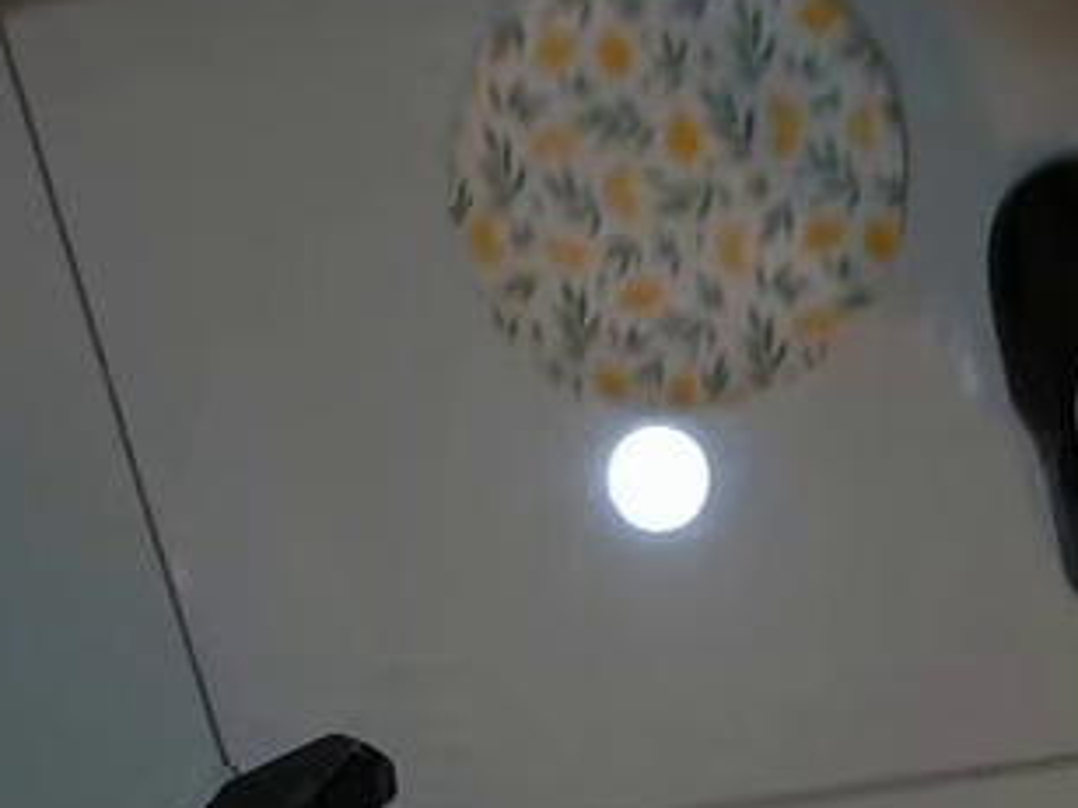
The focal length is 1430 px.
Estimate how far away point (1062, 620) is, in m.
0.66
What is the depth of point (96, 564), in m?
0.69
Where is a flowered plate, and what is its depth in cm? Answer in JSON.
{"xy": [677, 173], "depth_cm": 61.4}
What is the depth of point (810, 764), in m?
0.68
